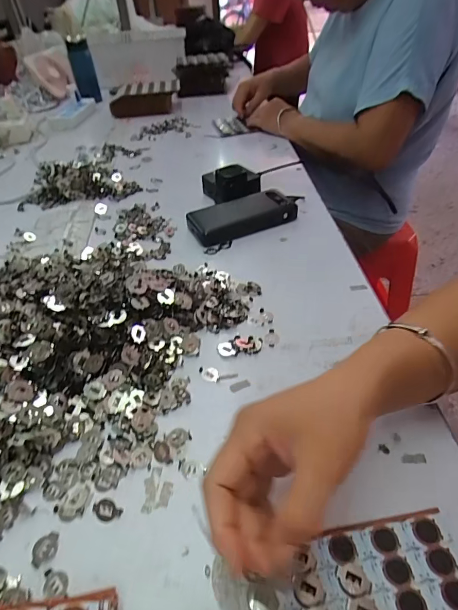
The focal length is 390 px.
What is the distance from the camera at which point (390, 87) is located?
0.658m

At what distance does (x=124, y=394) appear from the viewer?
364mm

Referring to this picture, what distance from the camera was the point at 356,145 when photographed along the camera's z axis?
723mm

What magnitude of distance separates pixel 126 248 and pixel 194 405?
0.279 m

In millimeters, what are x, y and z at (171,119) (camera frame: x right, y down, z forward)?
(-149, -482, 1012)

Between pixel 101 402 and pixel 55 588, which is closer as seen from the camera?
pixel 55 588

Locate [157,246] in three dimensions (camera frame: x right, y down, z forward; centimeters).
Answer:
(-10.3, -8.4, 55.9)

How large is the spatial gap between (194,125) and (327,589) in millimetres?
945

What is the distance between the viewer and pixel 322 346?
40.1 centimetres

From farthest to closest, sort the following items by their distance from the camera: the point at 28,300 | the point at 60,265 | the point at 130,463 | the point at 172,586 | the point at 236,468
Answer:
the point at 60,265, the point at 28,300, the point at 130,463, the point at 172,586, the point at 236,468

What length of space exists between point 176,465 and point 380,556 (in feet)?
0.526

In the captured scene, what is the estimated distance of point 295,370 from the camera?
384 mm

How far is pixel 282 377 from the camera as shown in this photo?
37.9 centimetres

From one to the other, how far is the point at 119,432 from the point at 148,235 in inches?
12.55

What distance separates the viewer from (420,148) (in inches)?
31.89

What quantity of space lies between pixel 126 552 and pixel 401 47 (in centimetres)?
78.7

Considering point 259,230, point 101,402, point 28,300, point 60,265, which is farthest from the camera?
point 259,230

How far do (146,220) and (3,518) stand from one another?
43.6cm

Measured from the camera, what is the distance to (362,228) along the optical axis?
2.977ft

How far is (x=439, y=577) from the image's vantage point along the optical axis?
25.1 centimetres

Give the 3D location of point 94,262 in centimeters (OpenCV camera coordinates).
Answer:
(-18.2, -5.7, 52.8)

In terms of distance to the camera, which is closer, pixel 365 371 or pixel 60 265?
pixel 365 371

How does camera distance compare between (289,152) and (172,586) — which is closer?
(172,586)
